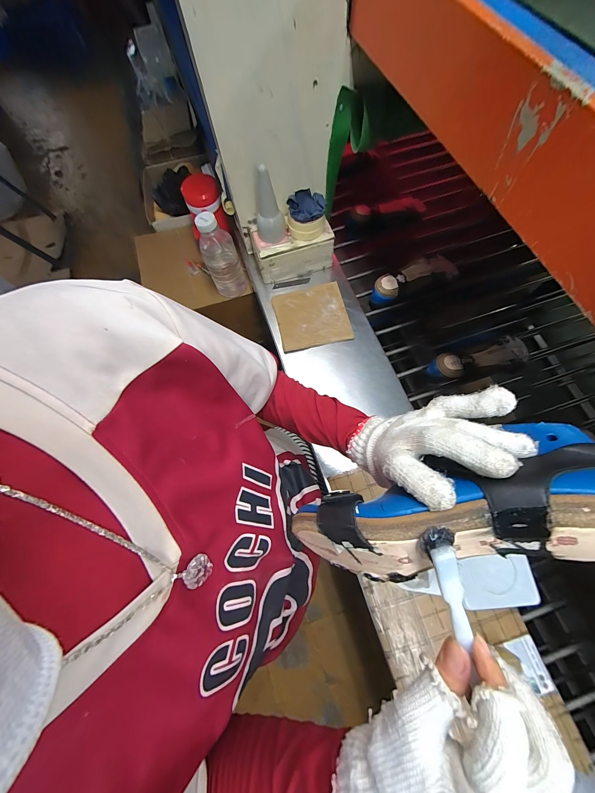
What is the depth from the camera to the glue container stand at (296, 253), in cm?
74.2
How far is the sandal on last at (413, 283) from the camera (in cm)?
75.7
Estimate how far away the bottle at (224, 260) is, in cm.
75.7
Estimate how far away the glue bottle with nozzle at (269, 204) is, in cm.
63.4
